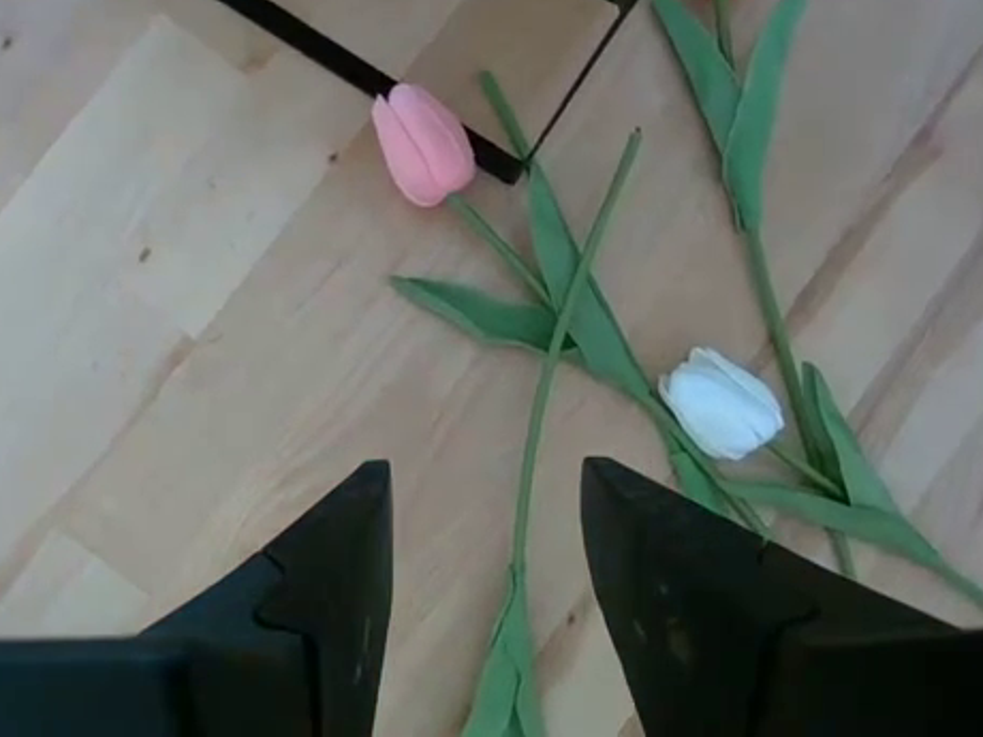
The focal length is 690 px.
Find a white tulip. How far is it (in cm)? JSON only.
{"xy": [723, 404], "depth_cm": 26.0}
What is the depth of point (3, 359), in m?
0.27
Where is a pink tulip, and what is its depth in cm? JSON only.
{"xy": [424, 144], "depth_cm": 25.5}
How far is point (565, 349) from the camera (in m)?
0.28
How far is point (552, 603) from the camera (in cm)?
27.9
